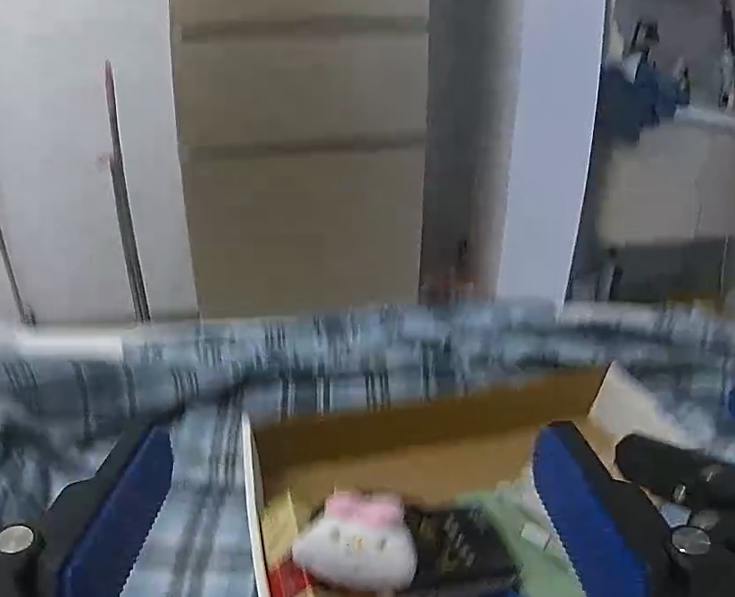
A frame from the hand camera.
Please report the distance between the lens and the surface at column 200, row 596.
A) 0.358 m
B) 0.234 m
B)
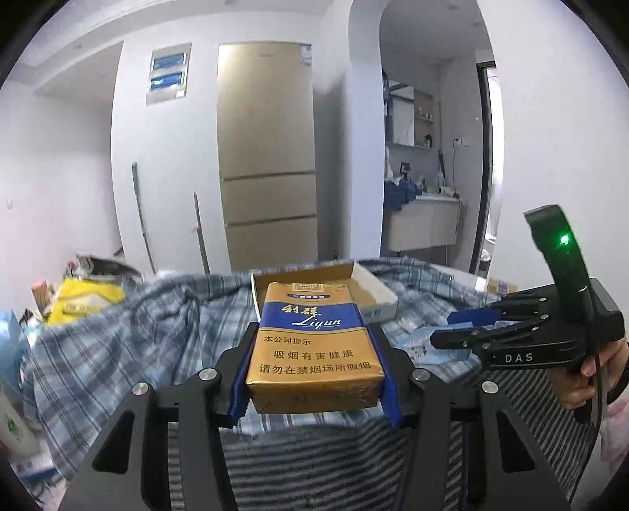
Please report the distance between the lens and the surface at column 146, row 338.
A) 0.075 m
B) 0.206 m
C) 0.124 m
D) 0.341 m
D)
